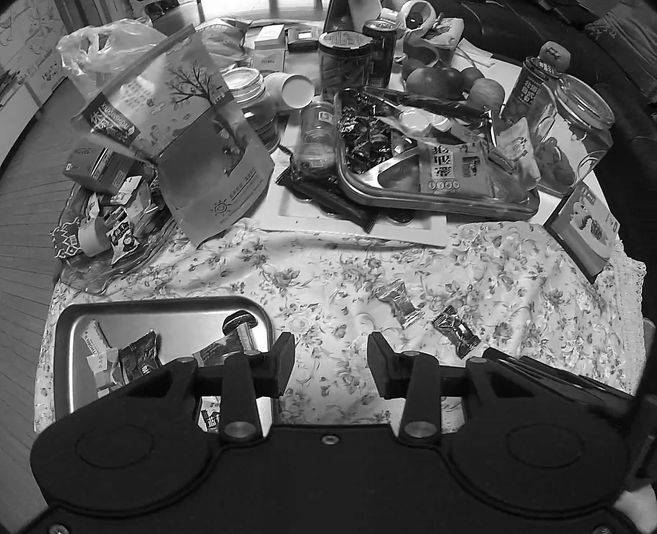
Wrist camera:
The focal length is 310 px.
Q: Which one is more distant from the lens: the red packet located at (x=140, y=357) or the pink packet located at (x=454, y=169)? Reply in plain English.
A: Of the red packet located at (x=140, y=357) and the pink packet located at (x=454, y=169), the more distant from the viewpoint is the pink packet.
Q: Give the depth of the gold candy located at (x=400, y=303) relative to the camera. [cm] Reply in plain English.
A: Seen from the camera, the gold candy located at (x=400, y=303) lies at a depth of 31.8 centimetres.
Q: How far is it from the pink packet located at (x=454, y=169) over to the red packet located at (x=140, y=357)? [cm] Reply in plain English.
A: Between the pink packet located at (x=454, y=169) and the red packet located at (x=140, y=357), the distance is 41.5 centimetres.
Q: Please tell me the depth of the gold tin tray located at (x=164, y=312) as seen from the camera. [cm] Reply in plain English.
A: The z-distance from the camera to the gold tin tray located at (x=164, y=312) is 31.7 centimetres.
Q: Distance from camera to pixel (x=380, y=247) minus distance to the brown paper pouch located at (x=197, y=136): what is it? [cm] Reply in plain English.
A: Pixel (x=380, y=247) is farther from the camera than the brown paper pouch located at (x=197, y=136) by 7.5 centimetres.
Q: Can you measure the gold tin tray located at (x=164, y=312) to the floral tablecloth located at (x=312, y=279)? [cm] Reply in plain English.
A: From the gold tin tray located at (x=164, y=312) to the floral tablecloth located at (x=312, y=279) it is 17.9 centimetres.
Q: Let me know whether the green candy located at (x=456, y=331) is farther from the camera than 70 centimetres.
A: no
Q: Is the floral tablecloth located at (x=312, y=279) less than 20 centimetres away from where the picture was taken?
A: no
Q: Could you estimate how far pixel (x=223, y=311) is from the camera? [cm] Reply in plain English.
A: Pixel (x=223, y=311) has a depth from the camera of 32.2 centimetres.
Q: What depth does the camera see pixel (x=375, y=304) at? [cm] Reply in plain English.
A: Along the camera's viewing axis, pixel (x=375, y=304) is 32.7 centimetres out.
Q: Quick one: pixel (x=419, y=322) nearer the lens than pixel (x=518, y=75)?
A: yes
